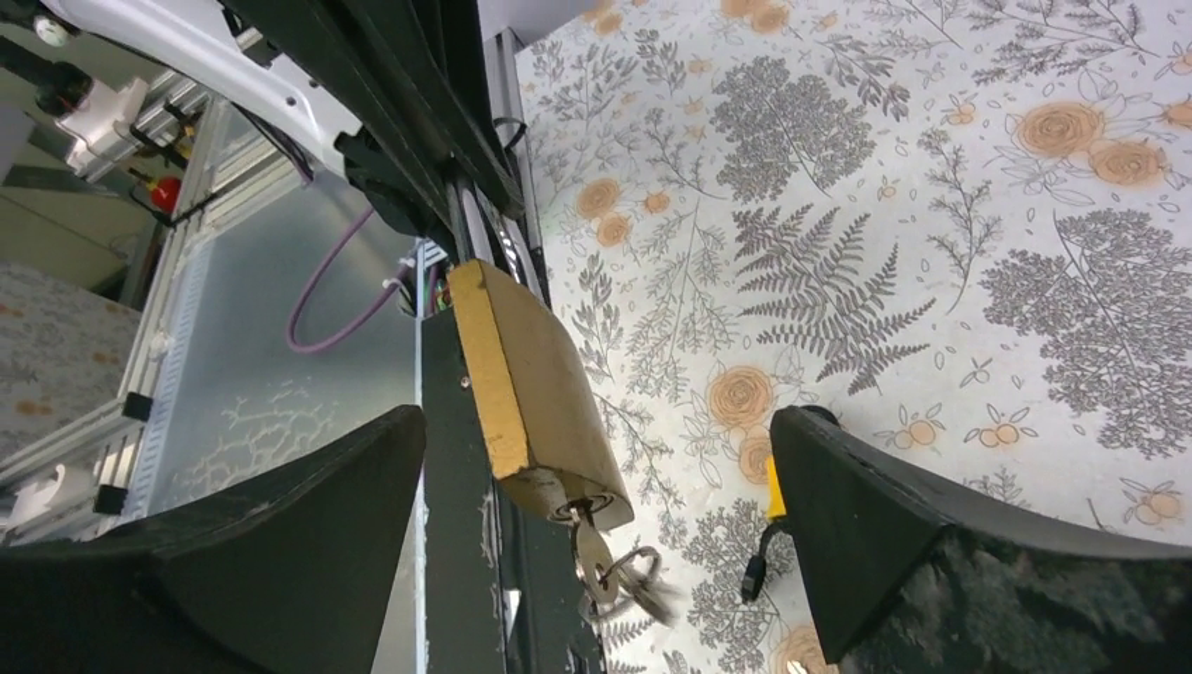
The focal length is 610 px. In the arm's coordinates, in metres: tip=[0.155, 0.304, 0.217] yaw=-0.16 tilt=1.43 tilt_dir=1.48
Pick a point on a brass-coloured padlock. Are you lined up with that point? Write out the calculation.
Brass-coloured padlock: pixel (553, 459)
Where the gripper would land if lowered vertically: (598, 418)
Offset right in the picture: about 0.004 m
Offset up in the picture: about -0.021 m
Picture right, in the arm's axes = (cos(yaw), sin(yaw)) = (cos(-0.16), sin(-0.16)) = (0.987, -0.159)
Picture up, in the arm's axes = (-sin(yaw), cos(yaw)) = (0.159, 0.987)
Move = offset right * picture right + offset up * picture up = 0.004 * (0.987, -0.159) + (-0.021) * (0.159, 0.987) = (0.001, -0.021) m
Goal = tip + move = (0.155, 0.304) + (0.001, -0.021) = (0.156, 0.283) m
Length of the move = sqrt(0.001^2 + (-0.021)^2) = 0.021 m
Lined up (within 0.02 m)? 0.021 >= 0.02, so no
